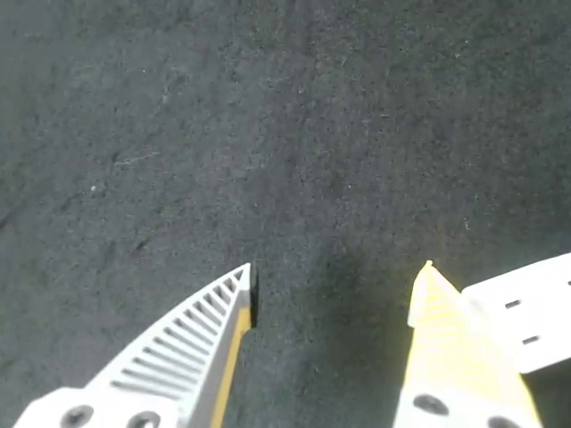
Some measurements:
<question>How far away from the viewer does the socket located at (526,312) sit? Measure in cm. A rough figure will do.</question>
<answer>13</answer>
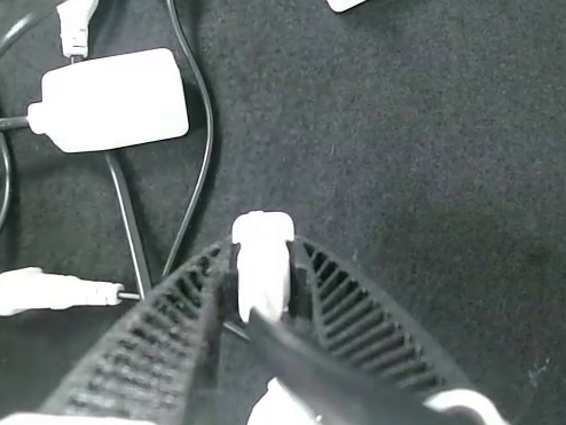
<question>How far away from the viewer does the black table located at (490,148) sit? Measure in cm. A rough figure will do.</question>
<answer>18</answer>
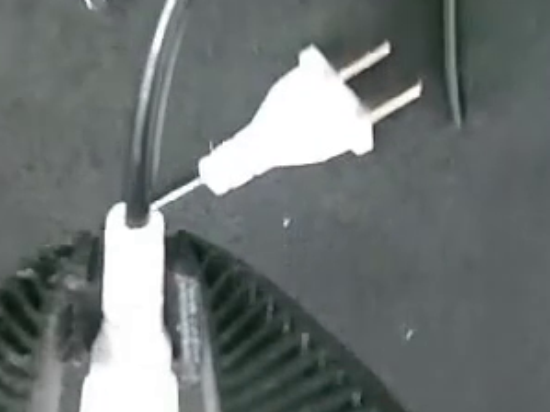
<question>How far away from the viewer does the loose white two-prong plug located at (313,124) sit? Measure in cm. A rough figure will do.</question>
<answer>18</answer>
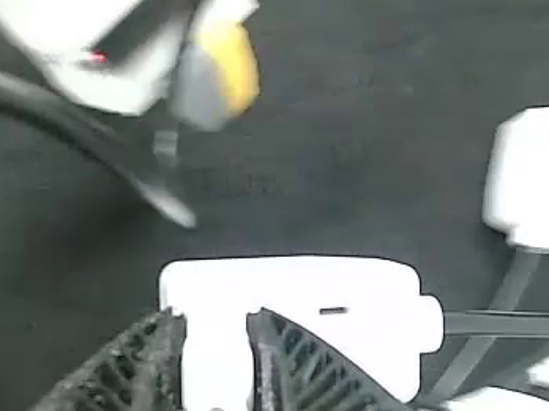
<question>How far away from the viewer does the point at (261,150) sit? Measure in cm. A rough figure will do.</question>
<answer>27</answer>
